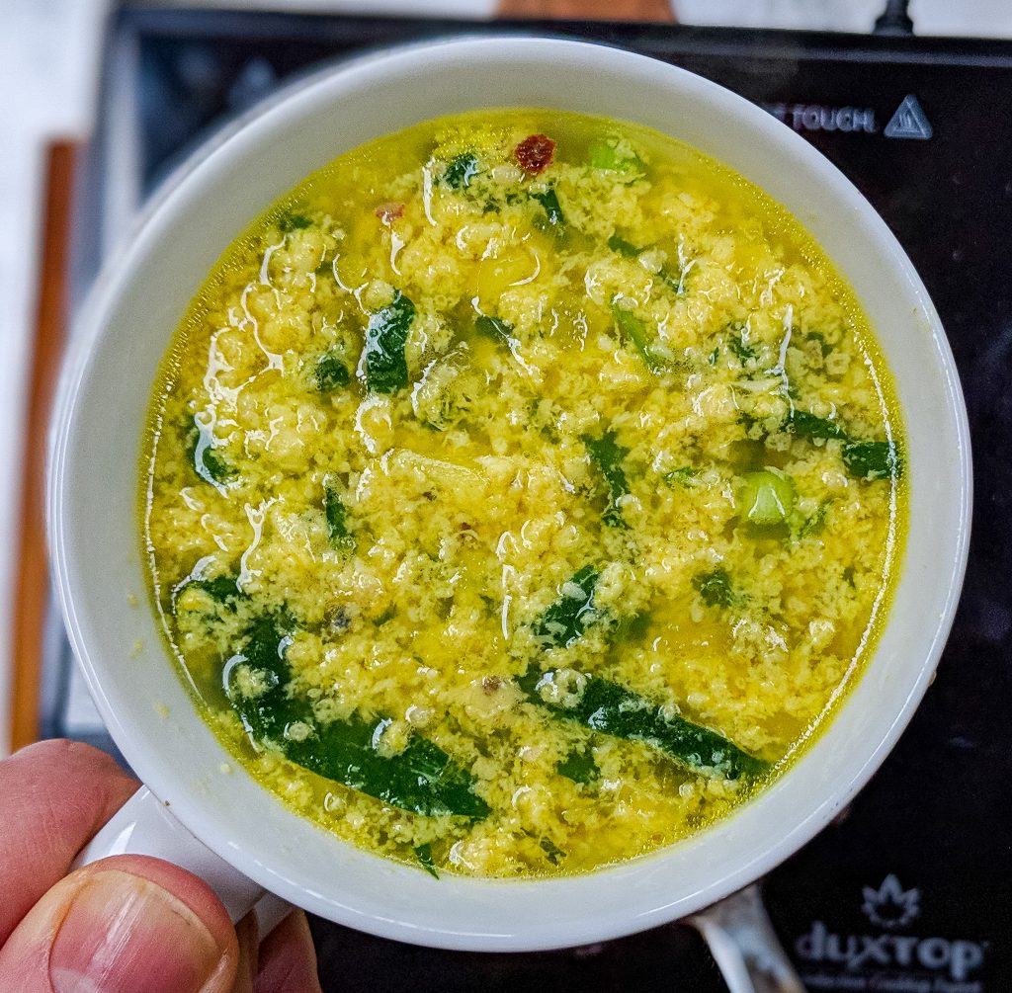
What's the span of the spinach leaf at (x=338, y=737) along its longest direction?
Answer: 3.6 centimeters
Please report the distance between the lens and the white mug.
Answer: 16.7 centimeters
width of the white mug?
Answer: 10.3 centimeters
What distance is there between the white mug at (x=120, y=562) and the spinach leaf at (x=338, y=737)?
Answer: 3.4 centimeters
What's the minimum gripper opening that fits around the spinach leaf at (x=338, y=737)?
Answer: 0.8 centimeters
